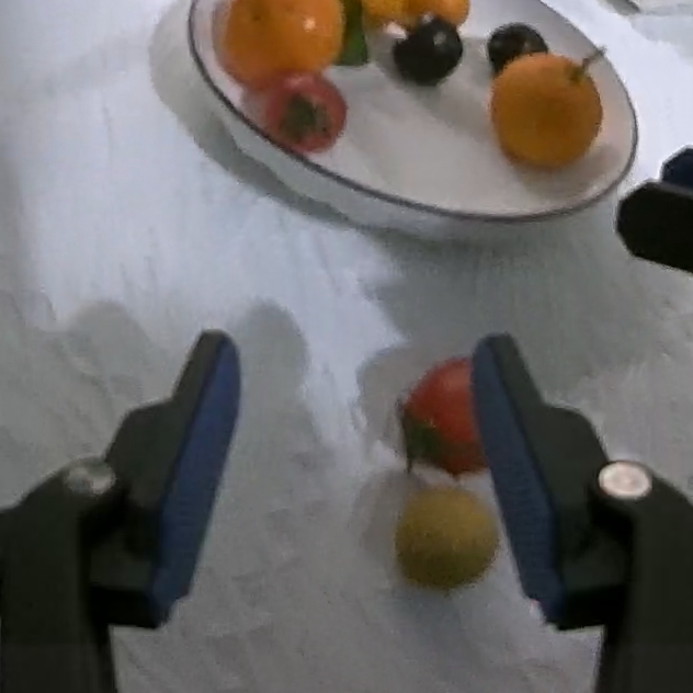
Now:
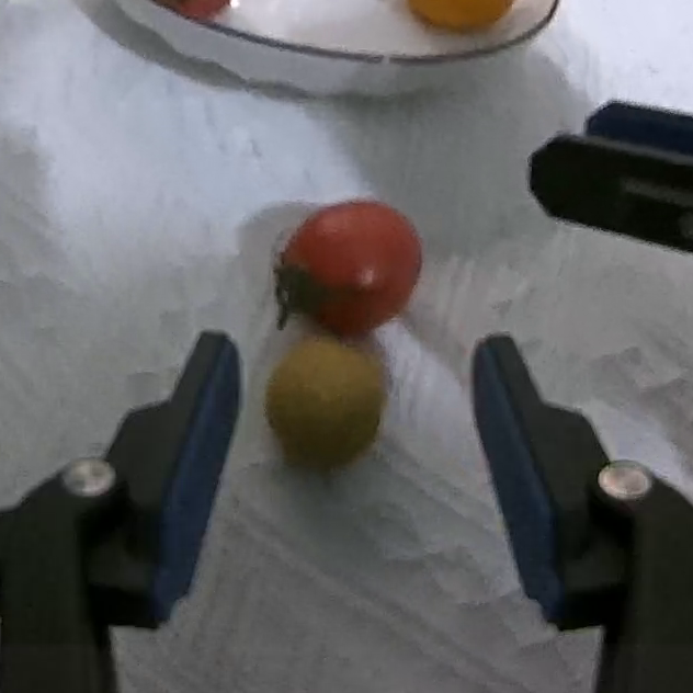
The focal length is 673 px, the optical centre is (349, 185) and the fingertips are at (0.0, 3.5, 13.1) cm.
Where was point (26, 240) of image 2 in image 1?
[154, 378]
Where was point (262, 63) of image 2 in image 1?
[375, 210]
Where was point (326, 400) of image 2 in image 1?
[447, 535]
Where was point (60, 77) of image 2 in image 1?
[169, 200]
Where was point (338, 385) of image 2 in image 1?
[458, 522]
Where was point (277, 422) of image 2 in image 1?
[405, 555]
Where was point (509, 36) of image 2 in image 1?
[592, 178]
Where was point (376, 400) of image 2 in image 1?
[492, 539]
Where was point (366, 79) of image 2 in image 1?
[468, 226]
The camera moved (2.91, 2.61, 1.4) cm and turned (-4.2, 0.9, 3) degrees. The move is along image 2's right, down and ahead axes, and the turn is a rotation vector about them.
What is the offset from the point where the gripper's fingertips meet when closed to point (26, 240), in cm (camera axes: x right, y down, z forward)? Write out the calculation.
In image 1: (154, 378)
Lens distortion: too large to triangulate
Depth ≈ 15.0 cm
Right of the camera ≈ -7.9 cm
Down from the camera ≈ 1.3 cm
Offset = (right, down, depth) - fingertips = (-7.9, 1.3, 15.0) - (0.0, 3.5, 13.1) = (-7.9, -2.2, 1.9) cm
Would the fingertips close on that exact spot? no
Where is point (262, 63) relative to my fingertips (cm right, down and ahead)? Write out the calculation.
In image 1: (375, 210)
Lens distortion: small
Without the rotation = (375, 210) rotated by (4.2, -0.9, -3) degrees = (364, 160)
Disparity in x = 364 - 262 = 102 px
Pixels from centre = 364 - 349 = 15 px
Depth = (focal length * move right - pixels from centre * move ahead) / disparity = (673 * 2.91 - 15 * 1.4) / 102 = (1958.43 - 21) / 102 = 1937.43 / 102 = 19.0 cm
Right of the camera = (x - centre x) * depth / focal length = (262 - 349) * 19.0 / 673 = -2.5 cm
Down from the camera = (y - centre y) * depth / focal length = (63 - 185) * 19.0 / 673 = -3.4 cm
Offset = (right, down, depth) - fingertips = (-2.5, -3.4, 19.0) - (0.0, 3.5, 13.1) = (-2.5, -6.9, 5.9) cm
Would the fingertips close on that exact spot? no
